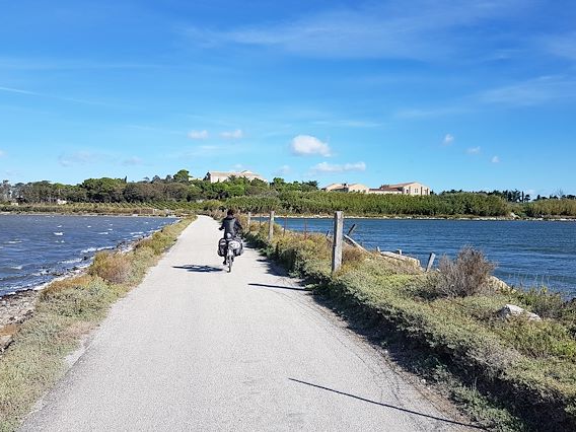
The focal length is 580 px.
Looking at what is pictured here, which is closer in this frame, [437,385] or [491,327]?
[437,385]

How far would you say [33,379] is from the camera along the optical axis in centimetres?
653

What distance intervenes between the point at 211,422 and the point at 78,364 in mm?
2798

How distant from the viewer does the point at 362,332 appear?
9555 millimetres

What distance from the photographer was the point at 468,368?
21.9ft

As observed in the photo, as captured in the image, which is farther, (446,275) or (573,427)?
(446,275)

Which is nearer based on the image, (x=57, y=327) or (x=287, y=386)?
(x=287, y=386)

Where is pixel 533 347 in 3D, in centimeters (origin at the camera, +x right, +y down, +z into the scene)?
(293, 156, 698)

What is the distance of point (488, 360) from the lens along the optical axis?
6398 mm

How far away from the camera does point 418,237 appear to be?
66.5 m

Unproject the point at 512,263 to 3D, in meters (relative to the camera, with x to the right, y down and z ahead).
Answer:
(14.45, 3.04, 37.73)

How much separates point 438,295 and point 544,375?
17.6 ft

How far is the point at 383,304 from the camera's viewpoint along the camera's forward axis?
9.93 meters

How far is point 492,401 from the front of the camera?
5.89 m

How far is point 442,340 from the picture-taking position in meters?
7.36

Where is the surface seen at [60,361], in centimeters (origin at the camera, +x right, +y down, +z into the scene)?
(-290, 185, 743)

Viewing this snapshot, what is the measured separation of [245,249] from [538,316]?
62.2ft

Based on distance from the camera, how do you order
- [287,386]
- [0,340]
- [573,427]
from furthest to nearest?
[0,340] → [287,386] → [573,427]

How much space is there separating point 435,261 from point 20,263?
2243 cm

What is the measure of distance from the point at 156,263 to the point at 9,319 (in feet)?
25.9

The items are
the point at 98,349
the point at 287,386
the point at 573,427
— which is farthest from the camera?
the point at 98,349

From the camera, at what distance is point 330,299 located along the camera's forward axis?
1264 centimetres

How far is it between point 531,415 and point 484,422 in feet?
1.41
